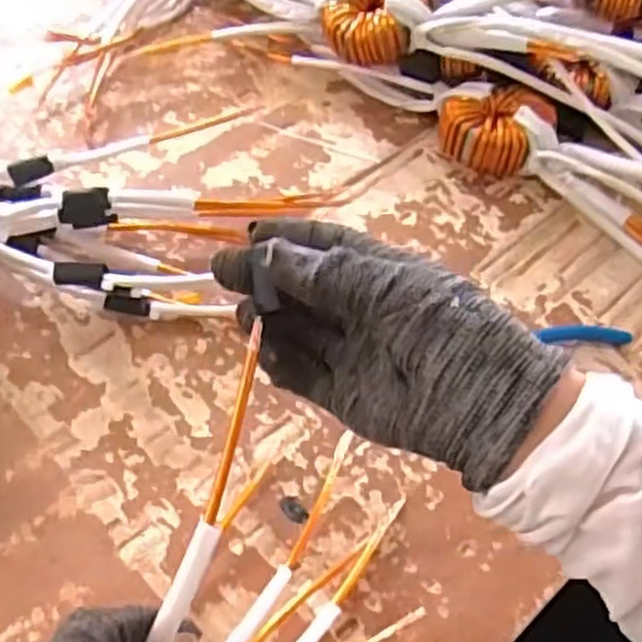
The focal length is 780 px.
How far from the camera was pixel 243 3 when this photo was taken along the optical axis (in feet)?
2.54

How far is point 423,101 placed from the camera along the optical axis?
0.69 metres

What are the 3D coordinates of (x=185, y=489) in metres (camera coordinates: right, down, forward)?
(-0.080, 0.099, 0.455)

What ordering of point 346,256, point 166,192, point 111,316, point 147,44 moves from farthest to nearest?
point 147,44 → point 166,192 → point 111,316 → point 346,256

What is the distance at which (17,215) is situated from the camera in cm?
50.6

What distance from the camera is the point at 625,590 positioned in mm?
281

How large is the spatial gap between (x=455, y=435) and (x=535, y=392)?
0.110 feet

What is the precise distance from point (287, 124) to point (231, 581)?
40.1 centimetres

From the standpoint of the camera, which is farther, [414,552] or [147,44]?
[147,44]

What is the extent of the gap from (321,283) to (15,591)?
0.828 feet

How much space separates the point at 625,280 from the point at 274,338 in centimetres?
34.4

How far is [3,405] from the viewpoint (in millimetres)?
481

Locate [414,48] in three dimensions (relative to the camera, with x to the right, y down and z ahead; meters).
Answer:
(0.077, -0.225, 0.650)

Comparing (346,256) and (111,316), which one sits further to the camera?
(111,316)

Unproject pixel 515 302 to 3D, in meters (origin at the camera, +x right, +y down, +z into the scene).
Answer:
(0.139, -0.014, 0.565)

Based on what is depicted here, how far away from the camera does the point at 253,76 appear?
712mm

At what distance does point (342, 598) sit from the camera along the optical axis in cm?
41.8

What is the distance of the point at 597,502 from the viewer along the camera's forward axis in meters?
0.28

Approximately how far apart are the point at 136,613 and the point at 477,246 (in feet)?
1.28

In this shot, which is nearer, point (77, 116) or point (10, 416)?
point (10, 416)

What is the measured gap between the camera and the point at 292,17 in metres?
0.71

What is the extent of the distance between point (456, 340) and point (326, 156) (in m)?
0.40

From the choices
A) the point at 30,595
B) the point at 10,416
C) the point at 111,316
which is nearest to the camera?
the point at 30,595
